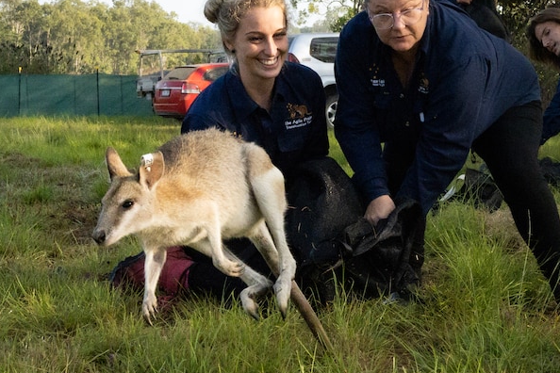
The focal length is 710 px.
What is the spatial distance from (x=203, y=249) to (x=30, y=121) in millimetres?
11250

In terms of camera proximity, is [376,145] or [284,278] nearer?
[284,278]

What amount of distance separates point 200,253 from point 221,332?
919 mm

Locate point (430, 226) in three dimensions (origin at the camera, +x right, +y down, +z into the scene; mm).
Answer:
(1066, 285, 5070)

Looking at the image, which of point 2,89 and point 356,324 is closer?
point 356,324

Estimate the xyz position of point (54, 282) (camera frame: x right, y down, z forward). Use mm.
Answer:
(-1374, 582, 4264)

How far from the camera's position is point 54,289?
410cm

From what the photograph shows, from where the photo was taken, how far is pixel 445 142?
3.51m

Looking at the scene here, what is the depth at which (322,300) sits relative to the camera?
12.1 ft

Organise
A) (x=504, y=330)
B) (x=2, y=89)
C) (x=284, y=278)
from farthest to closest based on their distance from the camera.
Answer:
(x=2, y=89) > (x=504, y=330) > (x=284, y=278)

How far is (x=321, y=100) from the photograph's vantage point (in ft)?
13.1

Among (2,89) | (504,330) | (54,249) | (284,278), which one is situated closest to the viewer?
(284,278)

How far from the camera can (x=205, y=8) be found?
3678 mm

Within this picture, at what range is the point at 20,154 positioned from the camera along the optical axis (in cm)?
927

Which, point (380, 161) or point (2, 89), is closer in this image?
point (380, 161)

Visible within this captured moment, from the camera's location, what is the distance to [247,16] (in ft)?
11.2

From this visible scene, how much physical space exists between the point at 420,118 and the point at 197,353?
1642mm

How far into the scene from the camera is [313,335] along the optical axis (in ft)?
10.6

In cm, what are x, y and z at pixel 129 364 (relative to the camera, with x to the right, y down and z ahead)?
(-66, 78, 307)

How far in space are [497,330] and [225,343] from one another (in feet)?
4.19

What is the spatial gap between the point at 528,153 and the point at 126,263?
91.9 inches

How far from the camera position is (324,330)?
3.30m

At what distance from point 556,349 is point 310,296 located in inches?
47.6
